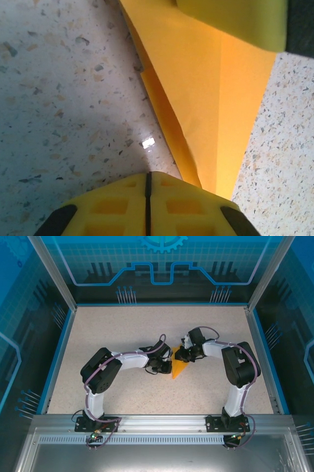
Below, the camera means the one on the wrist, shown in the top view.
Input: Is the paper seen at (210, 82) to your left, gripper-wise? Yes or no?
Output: no
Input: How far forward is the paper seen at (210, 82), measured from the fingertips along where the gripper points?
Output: 0.8 in
